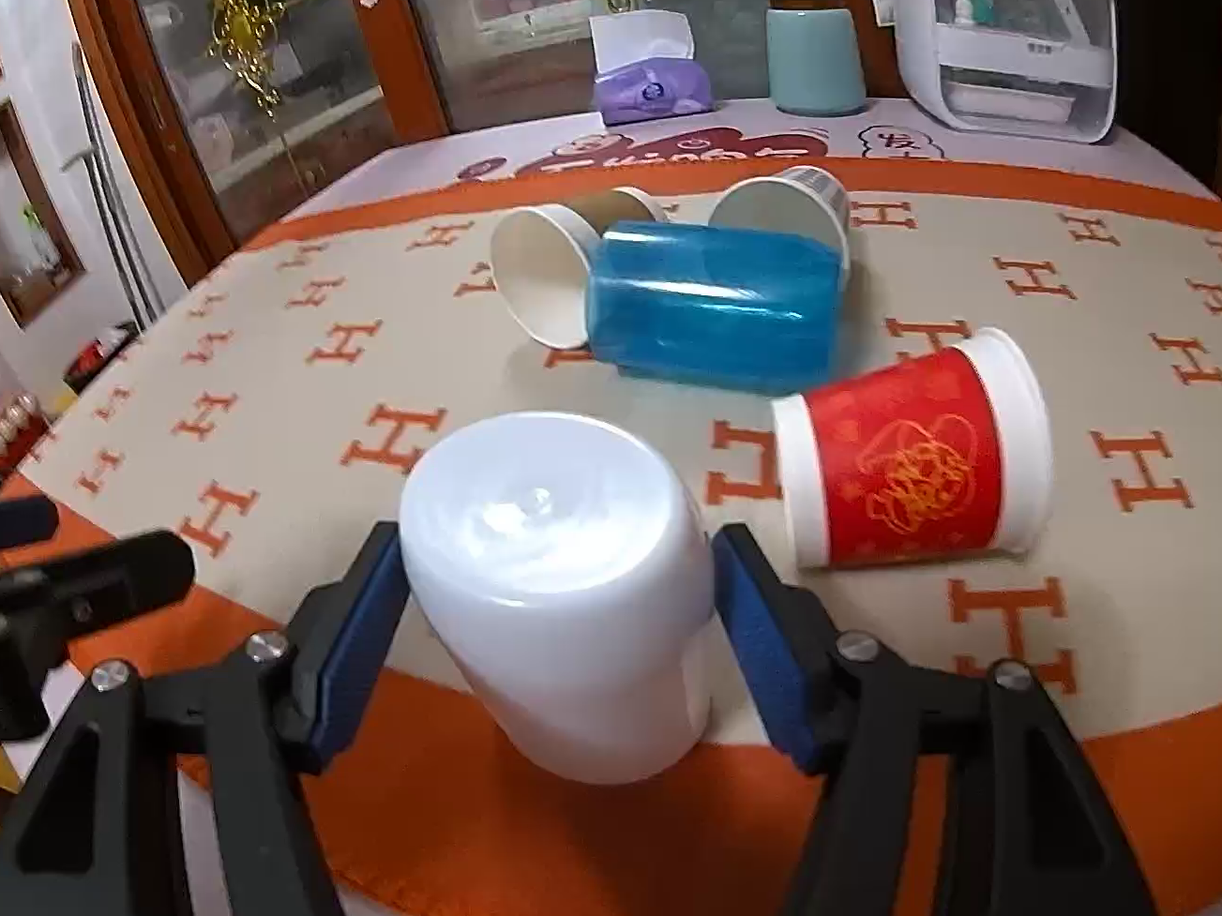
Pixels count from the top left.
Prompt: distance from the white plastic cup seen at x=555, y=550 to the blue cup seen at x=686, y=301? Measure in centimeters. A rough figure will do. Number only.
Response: 15

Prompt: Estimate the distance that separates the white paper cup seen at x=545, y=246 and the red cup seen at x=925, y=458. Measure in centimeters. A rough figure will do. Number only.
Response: 20

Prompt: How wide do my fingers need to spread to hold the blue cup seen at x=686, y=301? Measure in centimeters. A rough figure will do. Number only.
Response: 7

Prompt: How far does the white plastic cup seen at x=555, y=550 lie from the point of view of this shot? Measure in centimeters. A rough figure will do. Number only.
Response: 9

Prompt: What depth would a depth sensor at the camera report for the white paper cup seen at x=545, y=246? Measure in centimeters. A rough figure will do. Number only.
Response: 27

